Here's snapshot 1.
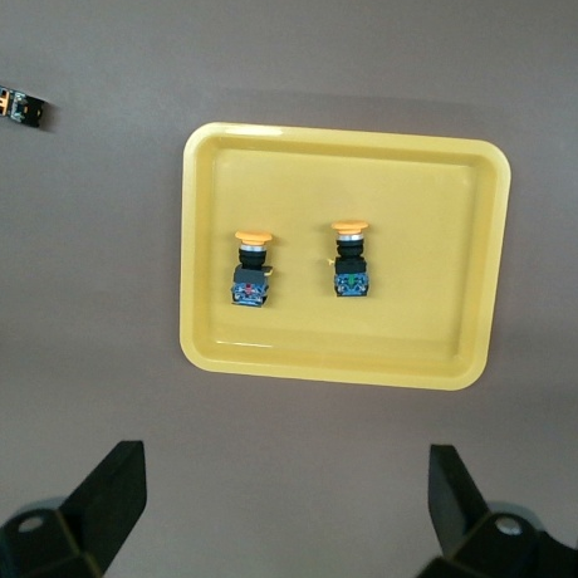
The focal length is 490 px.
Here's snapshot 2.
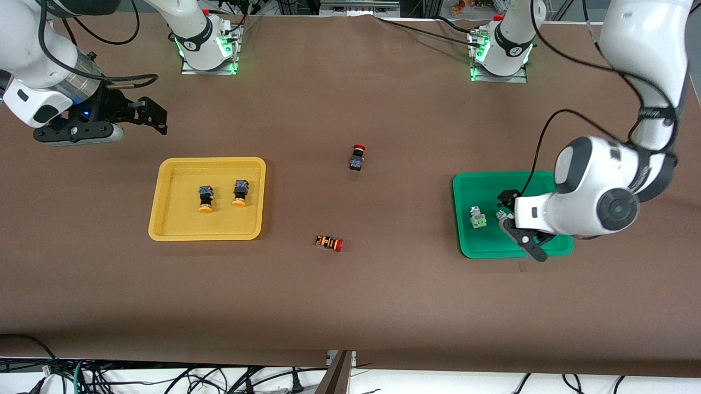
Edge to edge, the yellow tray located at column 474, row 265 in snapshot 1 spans 33.5 centimetres.
